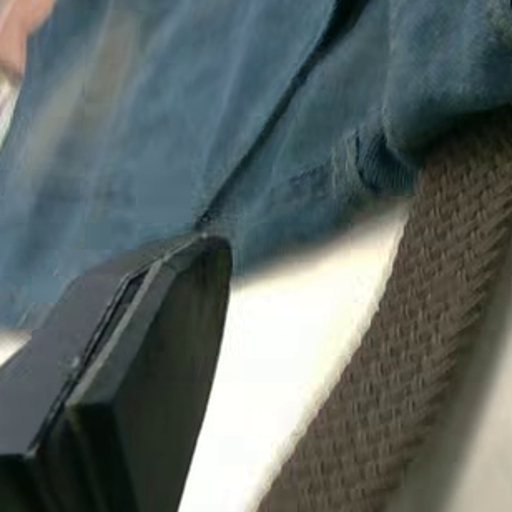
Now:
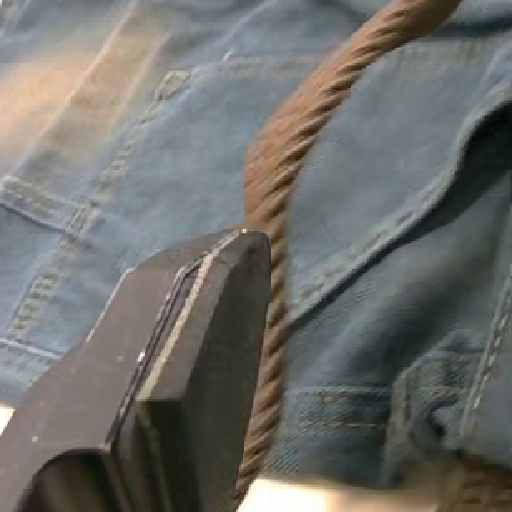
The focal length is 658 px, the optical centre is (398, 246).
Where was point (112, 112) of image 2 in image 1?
[113, 96]
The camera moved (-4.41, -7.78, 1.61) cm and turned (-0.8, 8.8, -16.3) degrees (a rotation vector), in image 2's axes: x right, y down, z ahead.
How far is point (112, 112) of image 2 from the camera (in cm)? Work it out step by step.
Match in image 1: (113, 96)
Lens distortion: small
With the camera's turn undone = (113, 96) rotated by (0.8, -8.8, 16.3) degrees = (45, -21)
Disparity in y = -21 - 112 = -133 px
Pixels from centre = -21 - 246 = -267 px
Depth = (focal length * move down - pixels from centre * move ahead) / disparity = (658 * (-7.78) - (-267) * 1.61) / (-133) = (-5119.24 - (-429.87)) / (-133) = -4689.37 / (-133) = 35.3 cm
